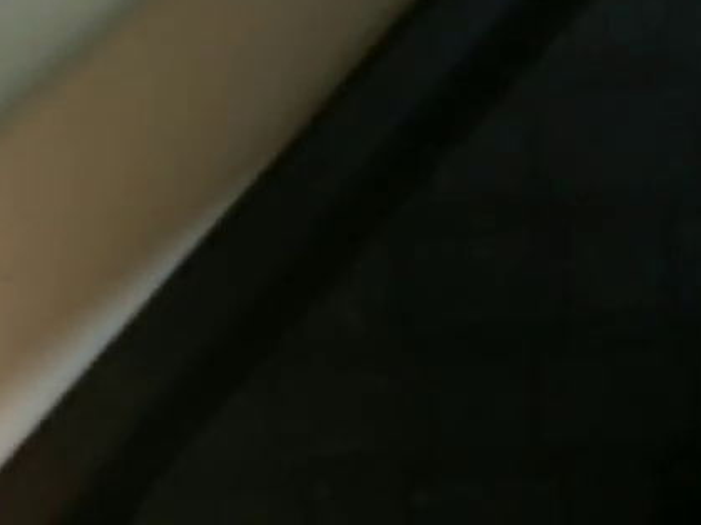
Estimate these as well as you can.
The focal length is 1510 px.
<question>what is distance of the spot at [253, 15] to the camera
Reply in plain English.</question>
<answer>About 4.3 inches from the camera.</answer>
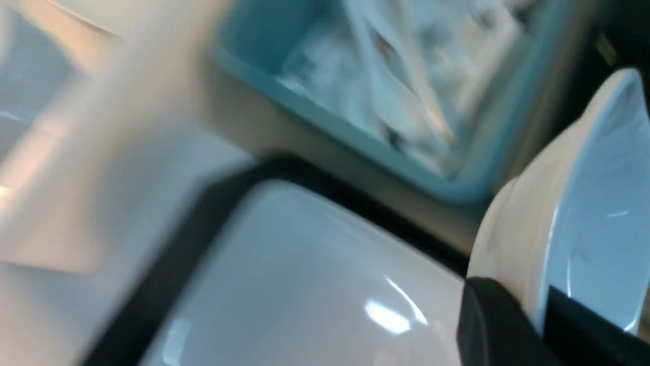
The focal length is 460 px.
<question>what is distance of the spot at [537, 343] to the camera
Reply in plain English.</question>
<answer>About 3.4 inches from the camera.</answer>
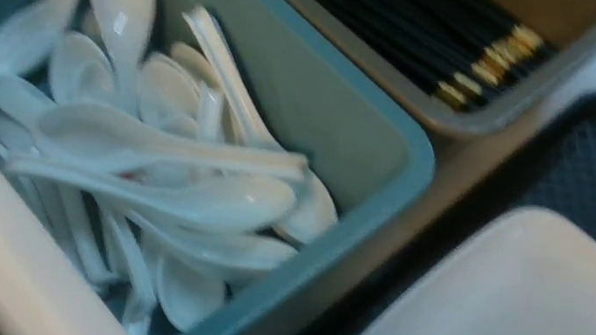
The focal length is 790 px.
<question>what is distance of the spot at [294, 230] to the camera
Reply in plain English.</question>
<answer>About 18.3 inches from the camera.</answer>
